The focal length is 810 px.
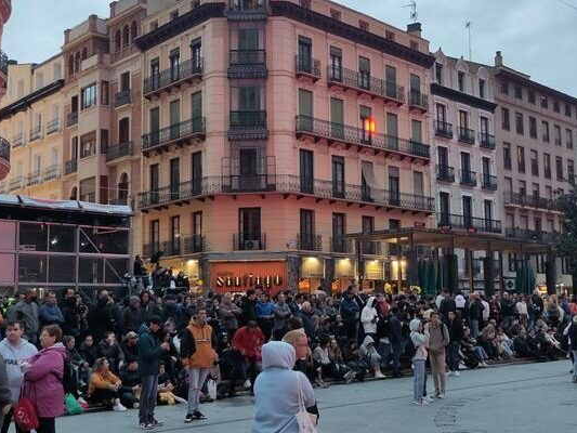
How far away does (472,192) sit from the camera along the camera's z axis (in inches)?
2176

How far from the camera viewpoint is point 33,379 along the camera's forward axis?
8.80 meters

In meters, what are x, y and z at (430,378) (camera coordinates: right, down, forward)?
(3.78, 4.31, 21.32)

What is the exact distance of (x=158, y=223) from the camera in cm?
4764

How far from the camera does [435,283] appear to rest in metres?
33.1

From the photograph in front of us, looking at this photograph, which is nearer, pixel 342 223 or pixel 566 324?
pixel 566 324

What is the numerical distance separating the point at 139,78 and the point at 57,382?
139ft

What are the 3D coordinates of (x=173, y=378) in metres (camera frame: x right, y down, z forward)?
(-2.48, 3.51, 17.69)

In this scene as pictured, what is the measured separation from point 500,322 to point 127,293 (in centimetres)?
1280

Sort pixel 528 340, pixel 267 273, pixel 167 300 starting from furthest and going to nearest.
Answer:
pixel 267 273, pixel 528 340, pixel 167 300

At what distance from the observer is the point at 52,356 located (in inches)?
351

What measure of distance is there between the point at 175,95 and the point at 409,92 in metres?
14.7

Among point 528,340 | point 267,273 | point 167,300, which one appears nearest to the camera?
point 167,300

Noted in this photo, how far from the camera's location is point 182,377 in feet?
58.0

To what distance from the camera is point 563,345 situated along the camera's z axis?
27173 millimetres

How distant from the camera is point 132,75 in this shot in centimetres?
4992

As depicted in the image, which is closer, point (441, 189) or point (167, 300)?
point (167, 300)

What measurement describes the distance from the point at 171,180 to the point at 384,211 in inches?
500

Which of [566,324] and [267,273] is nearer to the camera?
[566,324]

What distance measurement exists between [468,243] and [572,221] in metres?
18.8

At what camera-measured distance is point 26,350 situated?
9.43 meters

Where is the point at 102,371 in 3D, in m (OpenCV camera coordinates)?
(-3.62, 3.03, 16.00)

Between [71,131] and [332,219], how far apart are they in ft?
63.5
